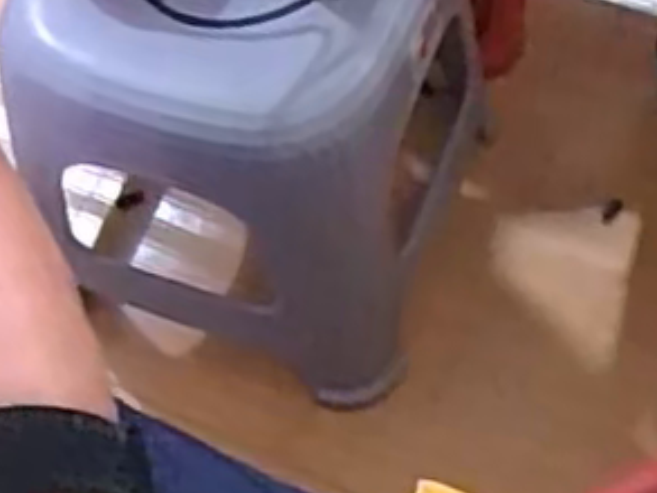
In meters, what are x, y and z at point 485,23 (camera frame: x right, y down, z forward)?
(0.135, -0.192, 1.161)

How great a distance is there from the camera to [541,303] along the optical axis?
1090mm

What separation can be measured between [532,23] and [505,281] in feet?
0.938

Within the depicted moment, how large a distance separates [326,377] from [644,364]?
0.824 ft

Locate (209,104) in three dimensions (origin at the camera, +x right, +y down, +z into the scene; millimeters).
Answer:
(-74, -89, 842)

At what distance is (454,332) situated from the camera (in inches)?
43.33

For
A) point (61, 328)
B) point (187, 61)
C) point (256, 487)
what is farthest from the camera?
point (187, 61)

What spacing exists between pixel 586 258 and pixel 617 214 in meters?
0.057

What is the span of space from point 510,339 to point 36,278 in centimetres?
80.7

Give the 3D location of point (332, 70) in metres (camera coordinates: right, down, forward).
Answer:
(0.003, -0.108, 0.827)

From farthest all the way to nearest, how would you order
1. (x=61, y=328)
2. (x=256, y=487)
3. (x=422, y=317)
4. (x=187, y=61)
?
(x=422, y=317)
(x=187, y=61)
(x=256, y=487)
(x=61, y=328)

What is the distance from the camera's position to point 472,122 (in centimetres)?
119.1

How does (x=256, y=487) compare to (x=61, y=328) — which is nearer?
(x=61, y=328)

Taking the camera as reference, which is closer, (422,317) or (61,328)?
(61,328)

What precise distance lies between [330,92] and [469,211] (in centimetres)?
33.8

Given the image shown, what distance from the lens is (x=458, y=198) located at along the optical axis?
1142 millimetres

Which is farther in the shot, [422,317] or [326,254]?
[422,317]

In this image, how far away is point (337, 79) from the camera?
822mm

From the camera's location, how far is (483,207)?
112.9cm

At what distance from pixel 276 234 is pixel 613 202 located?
35.5 centimetres

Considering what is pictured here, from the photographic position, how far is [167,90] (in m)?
0.849

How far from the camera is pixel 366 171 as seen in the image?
2.787 feet

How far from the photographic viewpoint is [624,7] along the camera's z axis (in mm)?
1248
